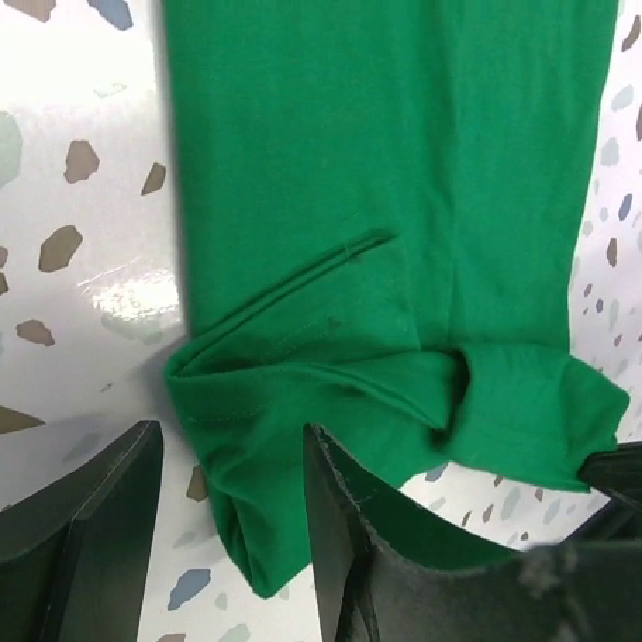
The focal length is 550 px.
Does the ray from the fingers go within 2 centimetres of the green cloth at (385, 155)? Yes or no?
no

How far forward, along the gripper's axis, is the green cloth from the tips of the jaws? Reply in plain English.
The green cloth is 9.5 centimetres ahead.

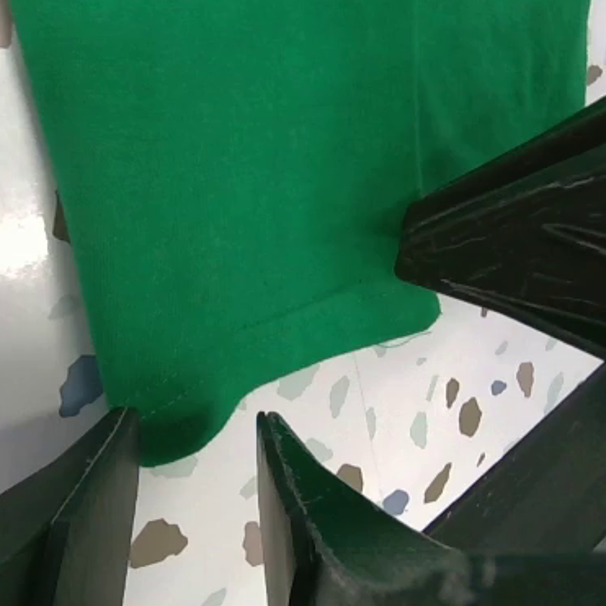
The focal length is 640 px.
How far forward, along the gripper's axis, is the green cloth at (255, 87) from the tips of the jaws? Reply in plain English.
The green cloth is 7.1 centimetres ahead.

